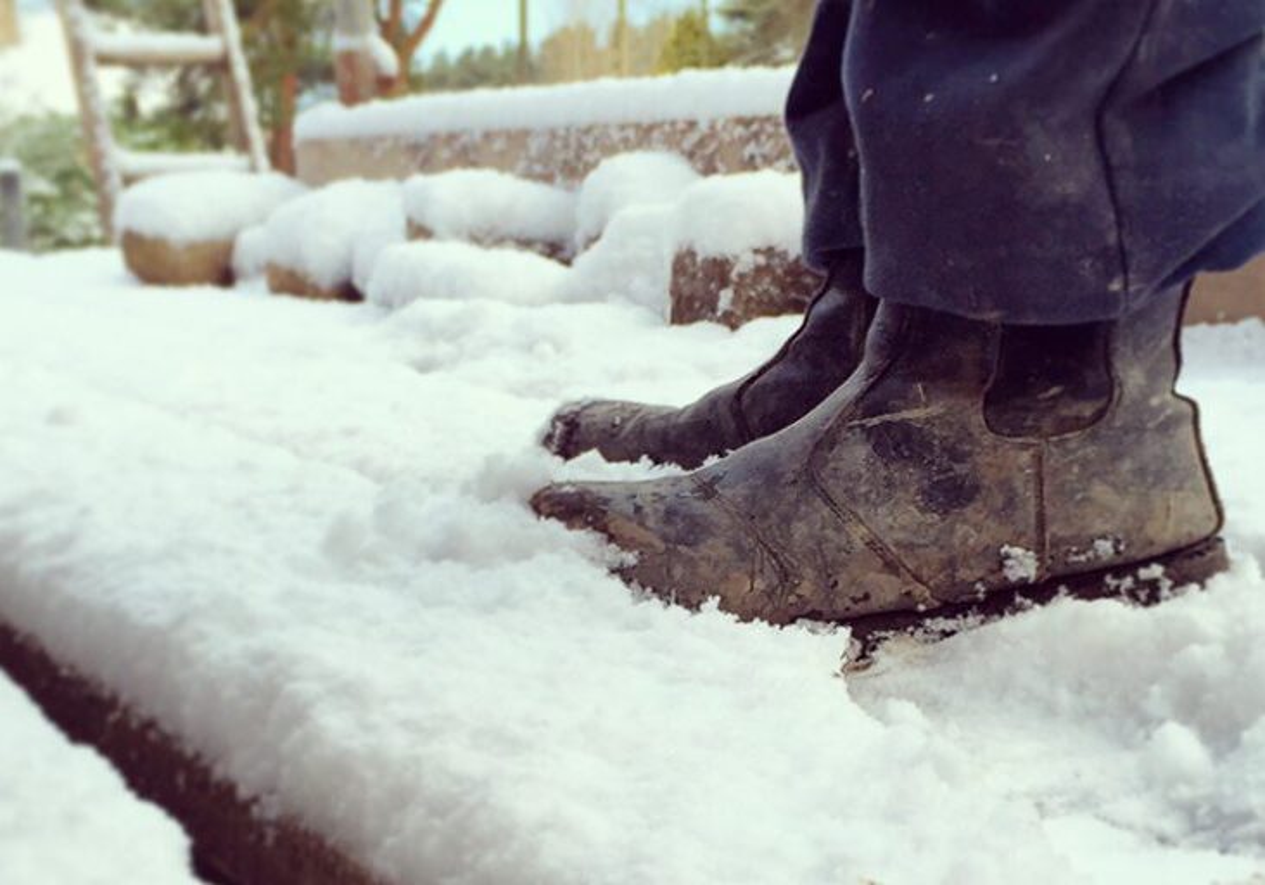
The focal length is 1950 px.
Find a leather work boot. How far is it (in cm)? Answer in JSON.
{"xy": [942, 481], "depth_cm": 78.9}
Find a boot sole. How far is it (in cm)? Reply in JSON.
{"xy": [1044, 593], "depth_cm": 79.5}
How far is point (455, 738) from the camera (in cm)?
69.9
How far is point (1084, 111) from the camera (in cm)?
77.2
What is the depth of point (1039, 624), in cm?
78.0
